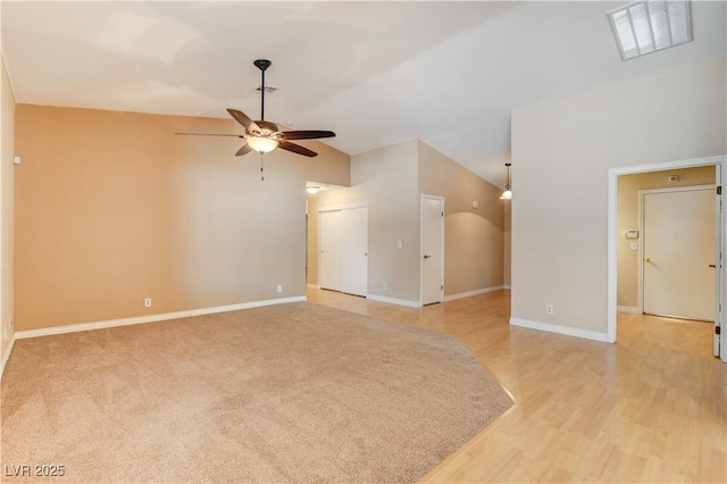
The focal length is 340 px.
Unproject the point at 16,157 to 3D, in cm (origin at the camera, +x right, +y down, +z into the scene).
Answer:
(-431, -105, 425)

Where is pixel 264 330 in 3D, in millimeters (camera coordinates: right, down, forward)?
(-1387, 1228, 4777)

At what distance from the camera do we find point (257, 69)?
3961 mm

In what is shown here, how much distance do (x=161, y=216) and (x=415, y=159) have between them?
436 centimetres

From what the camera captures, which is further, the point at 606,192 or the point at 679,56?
the point at 606,192

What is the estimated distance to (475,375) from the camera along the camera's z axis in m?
3.20

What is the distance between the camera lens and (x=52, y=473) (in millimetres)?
1873

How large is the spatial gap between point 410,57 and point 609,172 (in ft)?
9.02

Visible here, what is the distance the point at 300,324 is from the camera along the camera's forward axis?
5090 millimetres

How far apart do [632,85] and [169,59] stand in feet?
16.7

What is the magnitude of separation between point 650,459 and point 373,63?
4.22 meters

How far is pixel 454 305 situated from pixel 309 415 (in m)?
4.63

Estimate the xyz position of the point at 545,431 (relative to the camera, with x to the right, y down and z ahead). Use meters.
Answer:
(1.21, 1.25, 2.27)

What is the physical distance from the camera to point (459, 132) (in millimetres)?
5887

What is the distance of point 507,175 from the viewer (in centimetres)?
764

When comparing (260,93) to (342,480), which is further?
(260,93)

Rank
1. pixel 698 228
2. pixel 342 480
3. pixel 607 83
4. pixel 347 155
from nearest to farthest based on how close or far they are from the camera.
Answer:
pixel 342 480 → pixel 607 83 → pixel 698 228 → pixel 347 155

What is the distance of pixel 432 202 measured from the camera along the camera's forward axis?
6.70m

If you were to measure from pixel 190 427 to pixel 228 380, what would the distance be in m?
0.80

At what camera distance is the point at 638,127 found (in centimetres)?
393

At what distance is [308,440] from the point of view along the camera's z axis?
217cm

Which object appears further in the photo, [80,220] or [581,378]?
[80,220]

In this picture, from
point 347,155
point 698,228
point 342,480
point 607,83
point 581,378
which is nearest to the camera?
point 342,480
